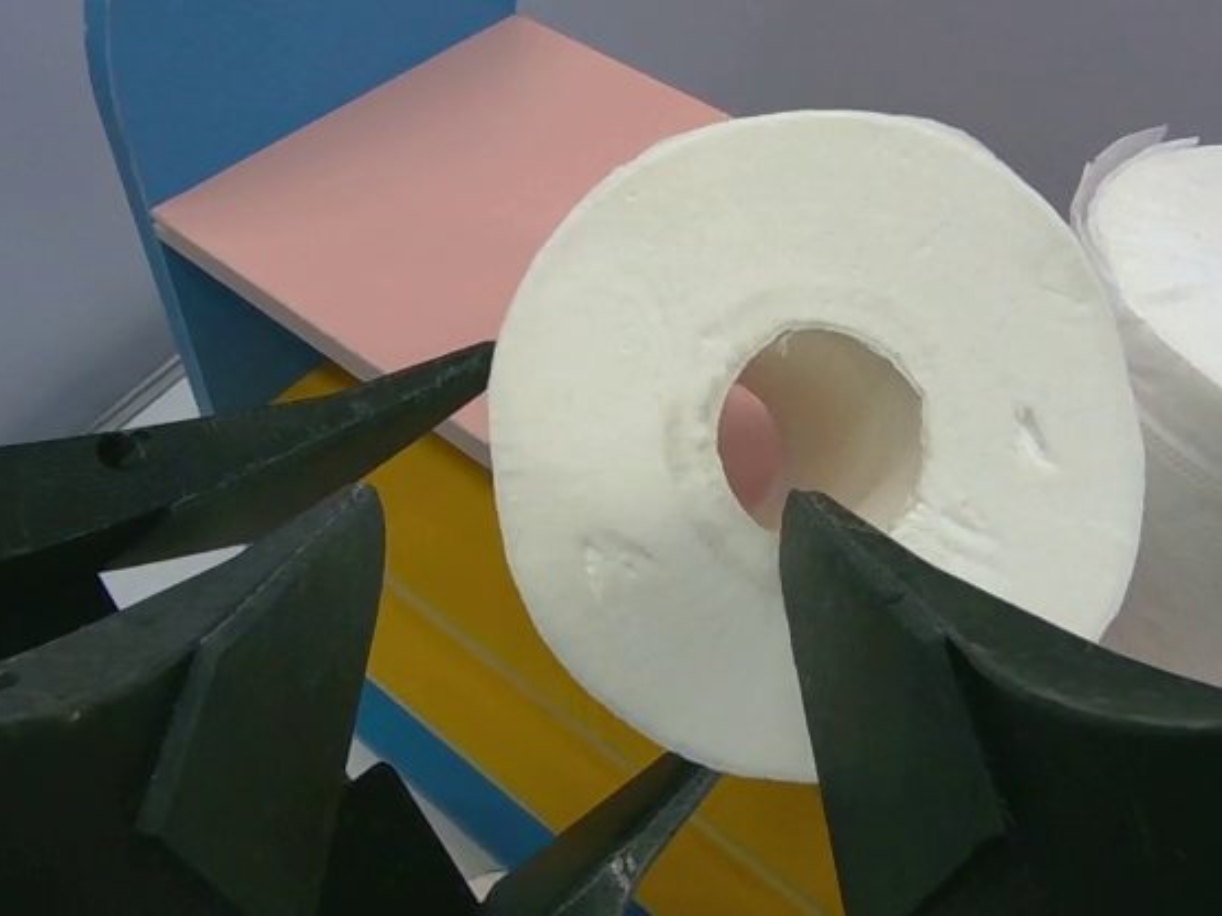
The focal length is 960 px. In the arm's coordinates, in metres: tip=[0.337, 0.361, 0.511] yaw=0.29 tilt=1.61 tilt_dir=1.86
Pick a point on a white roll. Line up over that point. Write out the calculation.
White roll: at (828, 245)
Going straight down, the gripper lands at: (576, 520)
Gap right in the image: about 0.038 m
Gap up in the image: about 0.033 m
Image right, in the arm's axes = (cos(yaw), sin(yaw)) = (cos(0.29), sin(0.29)) = (0.958, 0.286)
Image up, in the arm's axes = (-sin(yaw), cos(yaw)) = (-0.286, 0.958)
Move = gap right * image right + gap up * image up = 0.038 * (0.958, 0.286) + 0.033 * (-0.286, 0.958) = (0.027, 0.042) m
Target = tip + move = (0.337, 0.361) + (0.027, 0.042) = (0.364, 0.403) m
Distance to move = sqrt(0.027^2 + 0.042^2) = 0.050 m
Already lined up (within 0.02 m)? 0.050 >= 0.02, so no
